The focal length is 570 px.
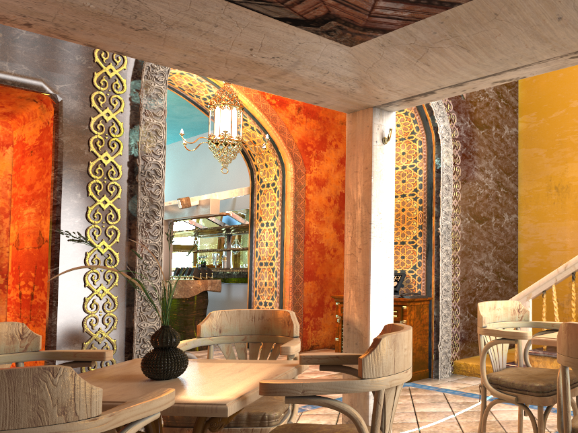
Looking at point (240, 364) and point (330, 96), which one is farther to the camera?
point (330, 96)

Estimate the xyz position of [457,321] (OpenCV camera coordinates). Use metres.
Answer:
(2.25, 1.40, 7.38)

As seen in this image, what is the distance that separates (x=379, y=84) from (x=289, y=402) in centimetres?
186

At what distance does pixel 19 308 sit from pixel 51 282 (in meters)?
0.76

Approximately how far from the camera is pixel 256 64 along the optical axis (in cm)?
301

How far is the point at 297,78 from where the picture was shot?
10.5 feet

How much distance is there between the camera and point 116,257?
487 centimetres

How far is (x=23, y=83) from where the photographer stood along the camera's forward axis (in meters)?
4.61

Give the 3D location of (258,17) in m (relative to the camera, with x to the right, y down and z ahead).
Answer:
(-0.14, -0.88, 2.68)

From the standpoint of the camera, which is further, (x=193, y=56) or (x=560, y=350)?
(x=193, y=56)

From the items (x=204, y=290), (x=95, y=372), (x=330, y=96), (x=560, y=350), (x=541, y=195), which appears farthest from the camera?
(x=204, y=290)

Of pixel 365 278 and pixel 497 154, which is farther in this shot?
pixel 497 154

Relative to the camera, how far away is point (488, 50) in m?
2.65

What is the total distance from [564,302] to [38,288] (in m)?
6.52

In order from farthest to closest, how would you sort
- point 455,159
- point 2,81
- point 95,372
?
point 455,159 > point 2,81 > point 95,372

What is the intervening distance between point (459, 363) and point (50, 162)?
206 inches

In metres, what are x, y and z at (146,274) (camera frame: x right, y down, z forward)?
(-1.10, 0.47, 4.90)

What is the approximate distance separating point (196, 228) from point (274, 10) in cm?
1034

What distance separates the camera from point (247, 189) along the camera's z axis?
1087 cm

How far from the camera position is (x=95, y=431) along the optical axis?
1.82 meters

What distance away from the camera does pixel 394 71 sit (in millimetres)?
3072

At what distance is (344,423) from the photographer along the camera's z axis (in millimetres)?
3670

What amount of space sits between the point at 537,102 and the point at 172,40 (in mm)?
7050
